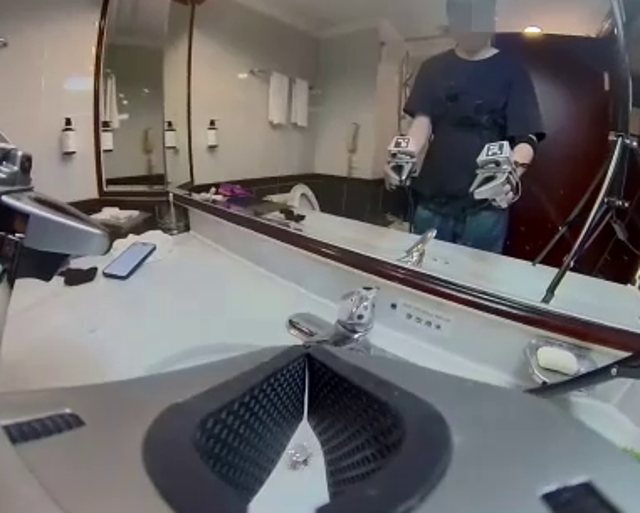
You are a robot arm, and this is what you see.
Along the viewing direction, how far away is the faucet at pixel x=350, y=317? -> I'd estimate 14.1 inches.
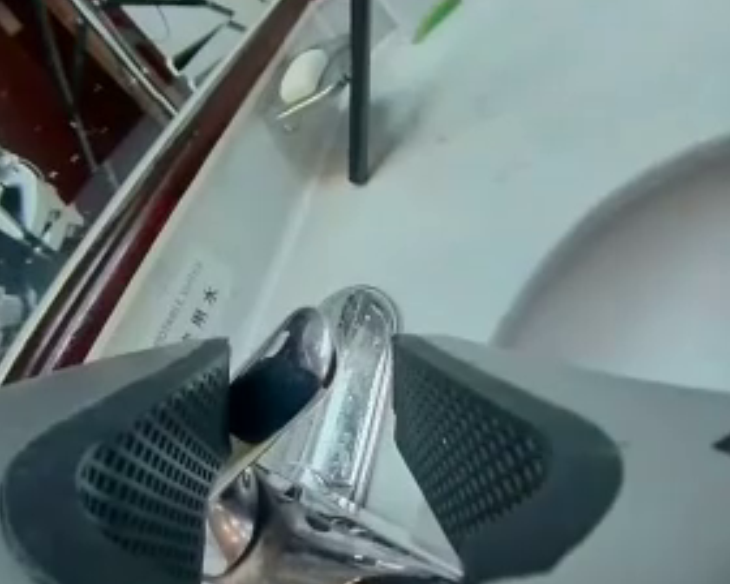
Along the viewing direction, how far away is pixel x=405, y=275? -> I'd estimate 10.0 inches.
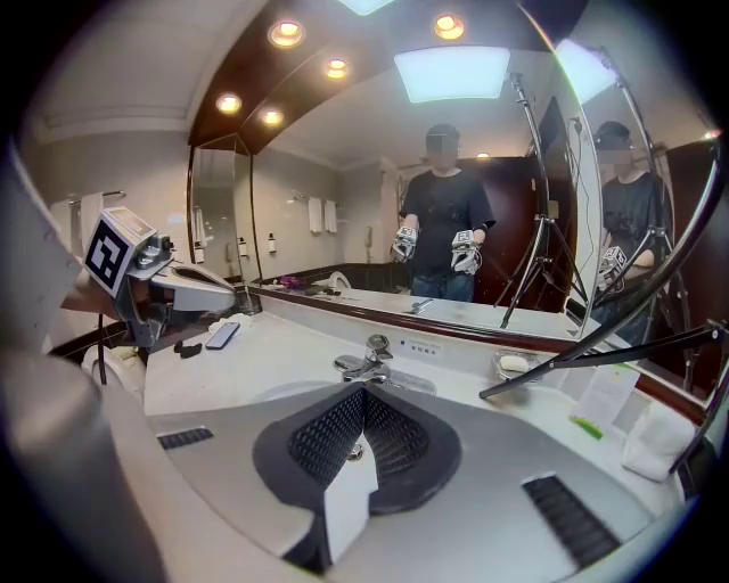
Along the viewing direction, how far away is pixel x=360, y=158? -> I'd estimate 65.9 inches.
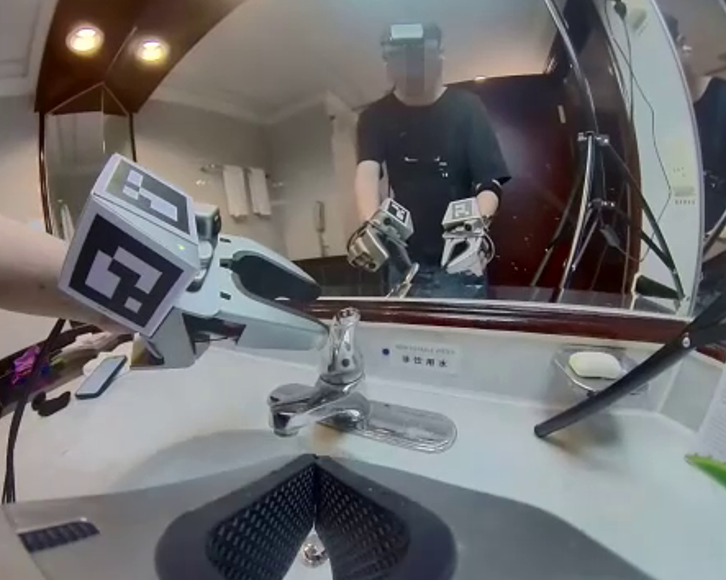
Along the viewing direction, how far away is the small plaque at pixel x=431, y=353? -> I'd estimate 13.2 inches.
